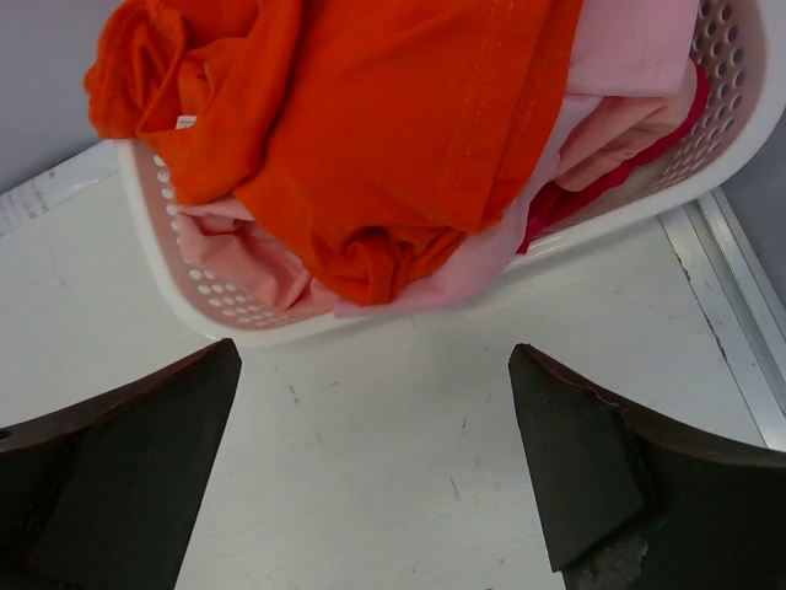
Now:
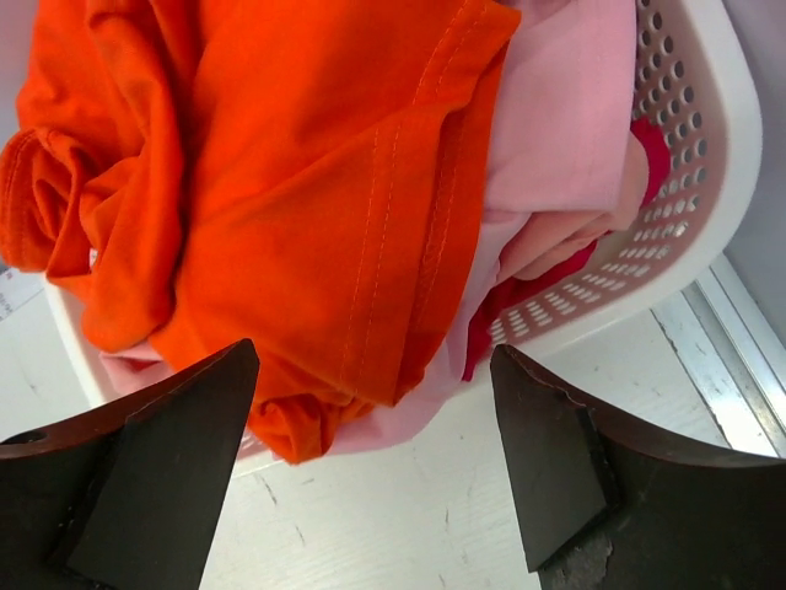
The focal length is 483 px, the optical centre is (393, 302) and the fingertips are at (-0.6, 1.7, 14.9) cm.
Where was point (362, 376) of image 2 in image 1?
[454, 205]
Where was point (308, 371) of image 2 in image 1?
[402, 200]
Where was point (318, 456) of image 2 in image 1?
[385, 304]
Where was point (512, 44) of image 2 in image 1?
out of view
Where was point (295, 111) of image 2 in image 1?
out of view
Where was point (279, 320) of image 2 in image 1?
[379, 155]
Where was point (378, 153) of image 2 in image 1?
[496, 9]
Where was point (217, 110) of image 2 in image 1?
out of view
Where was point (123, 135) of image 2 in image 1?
[227, 17]
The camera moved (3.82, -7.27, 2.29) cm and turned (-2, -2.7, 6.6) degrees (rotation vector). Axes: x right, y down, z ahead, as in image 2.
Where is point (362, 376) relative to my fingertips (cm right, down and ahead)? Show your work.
Same point in image 1: (454, 205)
Lens distortion: small
With the camera's turn undone = (454, 205) rotated by (2, 2.7, -6.6) degrees = (465, 179)
Disparity in y = 179 - 376 = -197 px
Pixels from centre = 179 - 302 = -123 px
Depth = (focal length * move down - pixels from centre * move ahead) / disparity = (483 * (-7.27) - (-123) * 2.29) / (-197) = (-3511.41 - (-281.67)) / (-197) = -3229.74 / (-197) = 16.4 cm
Right of the camera = (x - centre x) * depth / focal length = (362 - 393) * 16.4 / 483 = -1.1 cm
Down from the camera = (y - centre y) * depth / focal length = (376 - 302) * 16.4 / 483 = 2.5 cm
From the fingertips = (right, down, depth) - fingertips = (-1.1, 2.5, 16.4) - (-0.6, 1.7, 14.9) = (-0.5, 0.8, 1.5) cm
If I closed now, would that point be between the fingertips? maybe
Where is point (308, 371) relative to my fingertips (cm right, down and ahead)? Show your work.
Same point in image 1: (402, 200)
Lens distortion: small
With the camera's turn undone = (402, 200) rotated by (2, 2.7, -6.6) degrees = (412, 180)
Disparity in y = 180 - 371 = -191 px
Pixels from centre = 180 - 302 = -122 px
Depth = (focal length * move down - pixels from centre * move ahead) / disparity = (483 * (-7.27) - (-122) * 2.29) / (-191) = (-3511.41 - (-279.38)) / (-191) = -3232.03 / (-191) = 16.9 cm
Right of the camera = (x - centre x) * depth / focal length = (308 - 393) * 16.9 / 483 = -3.0 cm
Down from the camera = (y - centre y) * depth / focal length = (371 - 302) * 16.9 / 483 = 2.4 cm
From the fingertips = (right, down, depth) - fingertips = (-3.0, 2.4, 16.9) - (-0.6, 1.7, 14.9) = (-2.4, 0.7, 2.0) cm
If I closed now, would that point be between the fingertips? no
